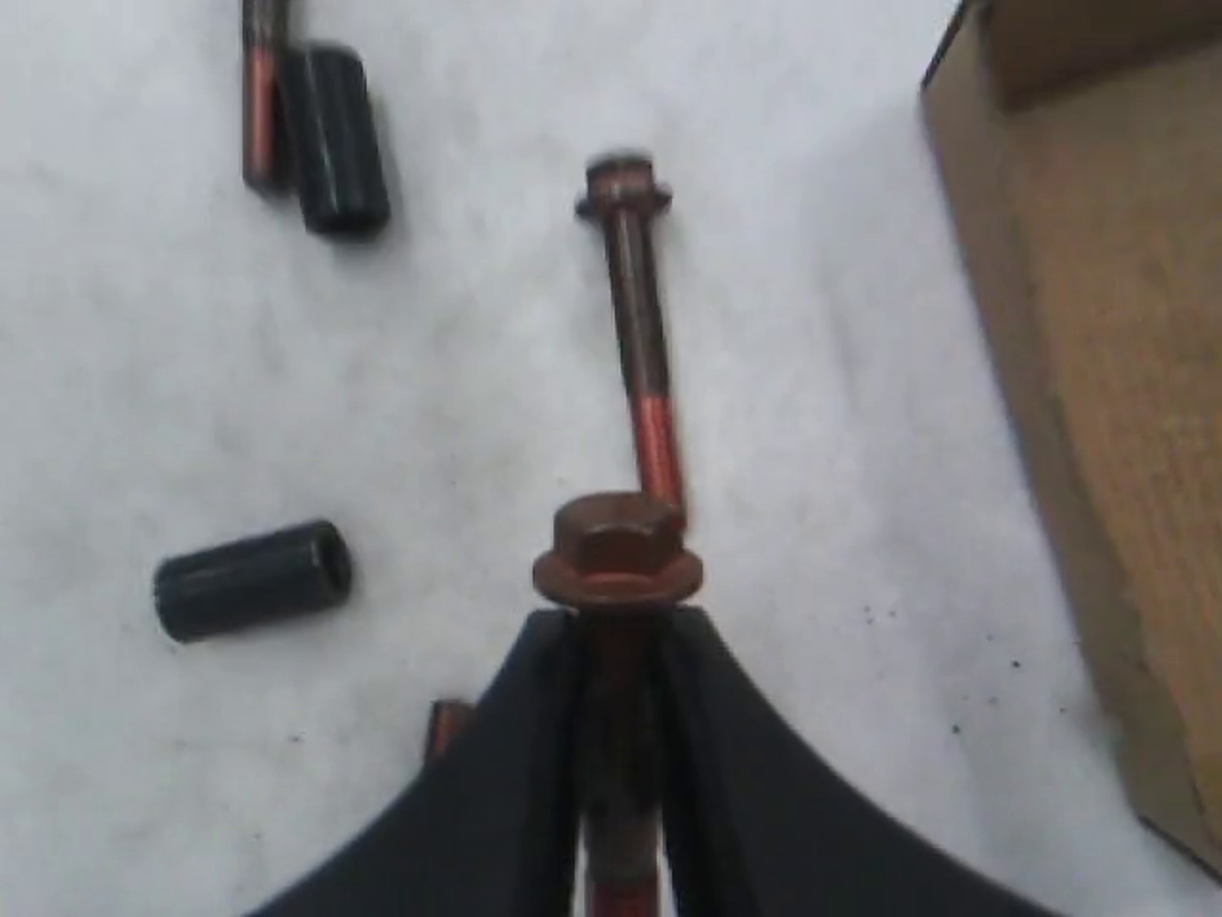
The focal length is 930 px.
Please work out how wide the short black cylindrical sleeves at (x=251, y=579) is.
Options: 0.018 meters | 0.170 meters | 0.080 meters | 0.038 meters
0.018 meters
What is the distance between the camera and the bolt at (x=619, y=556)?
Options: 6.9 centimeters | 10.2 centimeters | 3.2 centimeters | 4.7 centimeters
10.2 centimeters
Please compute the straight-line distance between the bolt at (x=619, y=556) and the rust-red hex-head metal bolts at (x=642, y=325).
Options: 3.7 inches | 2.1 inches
3.7 inches
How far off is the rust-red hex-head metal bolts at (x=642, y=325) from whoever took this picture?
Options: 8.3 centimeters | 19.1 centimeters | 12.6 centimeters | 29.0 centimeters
19.1 centimeters
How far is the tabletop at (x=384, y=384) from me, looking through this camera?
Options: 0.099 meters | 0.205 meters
0.205 meters
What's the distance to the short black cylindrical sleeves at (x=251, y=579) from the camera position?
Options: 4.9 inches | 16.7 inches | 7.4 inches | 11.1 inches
7.4 inches
